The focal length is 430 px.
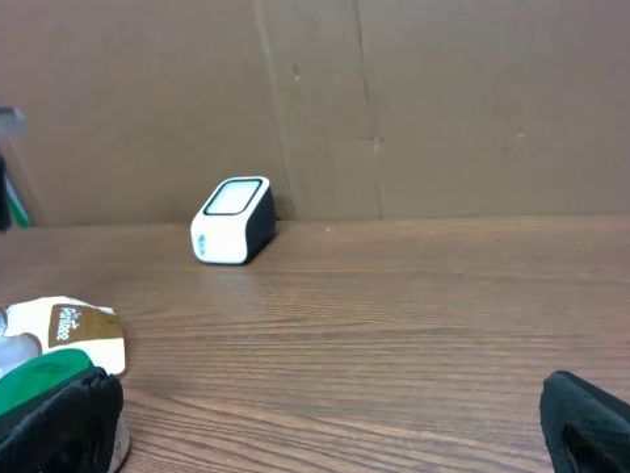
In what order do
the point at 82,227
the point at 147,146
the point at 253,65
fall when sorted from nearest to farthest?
1. the point at 253,65
2. the point at 147,146
3. the point at 82,227

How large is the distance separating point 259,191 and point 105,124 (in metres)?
0.37

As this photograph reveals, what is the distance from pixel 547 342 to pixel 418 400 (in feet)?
0.42

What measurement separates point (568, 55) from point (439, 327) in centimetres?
35.7

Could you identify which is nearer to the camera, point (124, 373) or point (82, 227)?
point (124, 373)

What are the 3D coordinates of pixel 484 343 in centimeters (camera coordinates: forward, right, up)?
(36.9, 15.1, -9.5)

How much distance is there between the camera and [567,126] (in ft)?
1.68

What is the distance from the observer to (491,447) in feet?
0.92

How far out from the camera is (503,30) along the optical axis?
0.49 m

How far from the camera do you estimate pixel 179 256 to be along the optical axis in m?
0.67

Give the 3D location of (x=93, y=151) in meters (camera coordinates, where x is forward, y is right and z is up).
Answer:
(0.831, -0.419, 0.161)

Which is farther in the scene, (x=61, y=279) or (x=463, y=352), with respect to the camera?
(x=61, y=279)

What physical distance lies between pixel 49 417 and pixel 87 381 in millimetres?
12

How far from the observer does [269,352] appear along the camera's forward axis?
0.41 meters

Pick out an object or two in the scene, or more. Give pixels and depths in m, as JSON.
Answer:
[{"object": "scanner", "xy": [234, 218], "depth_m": 0.583}, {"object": "pouch", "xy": [61, 330], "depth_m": 0.423}]

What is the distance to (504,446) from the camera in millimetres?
278

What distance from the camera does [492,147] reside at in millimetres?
555

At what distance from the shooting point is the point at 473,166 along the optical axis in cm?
57.6
